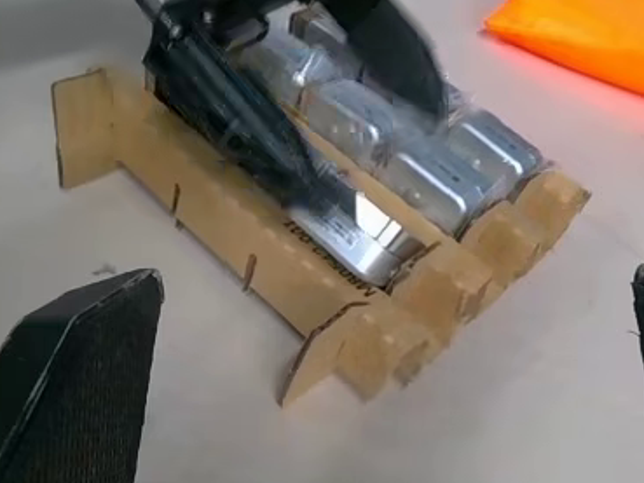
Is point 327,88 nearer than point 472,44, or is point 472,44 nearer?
point 327,88

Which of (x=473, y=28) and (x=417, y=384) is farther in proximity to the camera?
(x=473, y=28)

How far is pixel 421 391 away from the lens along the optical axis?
26.2 centimetres

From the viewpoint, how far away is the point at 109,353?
8.3 centimetres

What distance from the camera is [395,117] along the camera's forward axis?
0.991 ft

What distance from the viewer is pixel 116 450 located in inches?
3.31

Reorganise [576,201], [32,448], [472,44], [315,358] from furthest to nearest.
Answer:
[472,44] → [576,201] → [315,358] → [32,448]

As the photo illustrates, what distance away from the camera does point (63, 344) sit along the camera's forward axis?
2.82 inches

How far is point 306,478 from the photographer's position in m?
0.227

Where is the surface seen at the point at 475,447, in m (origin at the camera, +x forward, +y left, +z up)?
(0.249, -0.056, -0.074)

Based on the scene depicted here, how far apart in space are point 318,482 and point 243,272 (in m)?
0.085

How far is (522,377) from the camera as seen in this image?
0.278 meters

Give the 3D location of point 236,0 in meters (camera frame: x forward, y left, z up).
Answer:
(0.249, 0.031, 0.087)

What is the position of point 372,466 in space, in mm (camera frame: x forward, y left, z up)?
(235, -17, -77)

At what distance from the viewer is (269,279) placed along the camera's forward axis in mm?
261

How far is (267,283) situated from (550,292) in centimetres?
13.7

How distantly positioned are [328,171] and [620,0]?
0.995 feet

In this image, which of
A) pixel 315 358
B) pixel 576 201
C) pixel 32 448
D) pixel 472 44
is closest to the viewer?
pixel 32 448

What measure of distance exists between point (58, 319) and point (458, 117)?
10.31 inches

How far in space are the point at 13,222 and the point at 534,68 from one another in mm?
348

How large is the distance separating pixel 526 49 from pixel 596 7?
0.051m

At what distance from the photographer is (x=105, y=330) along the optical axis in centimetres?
8.2
